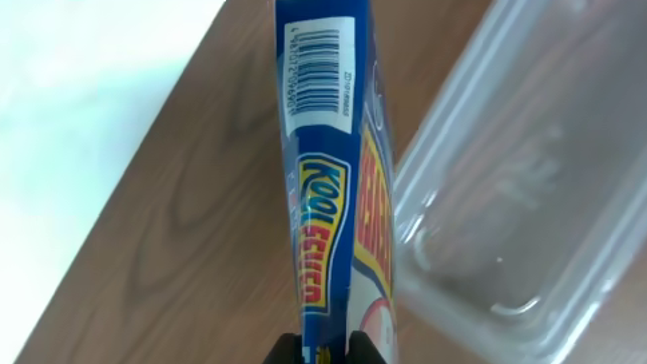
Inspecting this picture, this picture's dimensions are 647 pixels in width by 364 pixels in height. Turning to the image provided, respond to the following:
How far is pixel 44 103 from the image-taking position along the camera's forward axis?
371 mm

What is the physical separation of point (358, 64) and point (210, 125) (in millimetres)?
402

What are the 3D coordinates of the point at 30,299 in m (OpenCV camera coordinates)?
(-0.316, 0.126, 0.451)

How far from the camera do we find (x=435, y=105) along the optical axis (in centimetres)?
37.9

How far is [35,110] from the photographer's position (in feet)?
1.203

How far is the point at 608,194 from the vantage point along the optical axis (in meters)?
0.320

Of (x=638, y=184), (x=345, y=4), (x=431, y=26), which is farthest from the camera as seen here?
(x=431, y=26)

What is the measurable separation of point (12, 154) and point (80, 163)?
67 mm

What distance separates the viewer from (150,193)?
47.0 cm

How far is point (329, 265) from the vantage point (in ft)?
0.262

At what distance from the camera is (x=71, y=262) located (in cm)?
47.8

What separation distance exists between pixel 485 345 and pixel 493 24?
0.861ft

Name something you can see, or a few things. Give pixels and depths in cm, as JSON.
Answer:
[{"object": "flat blue box", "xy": [332, 158], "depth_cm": 8.2}]

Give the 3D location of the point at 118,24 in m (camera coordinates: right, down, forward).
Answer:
(-0.187, -0.143, 0.396)

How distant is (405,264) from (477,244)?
59 millimetres

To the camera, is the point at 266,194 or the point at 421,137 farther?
the point at 266,194

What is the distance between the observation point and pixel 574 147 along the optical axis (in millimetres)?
333

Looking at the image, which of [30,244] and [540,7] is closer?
[540,7]
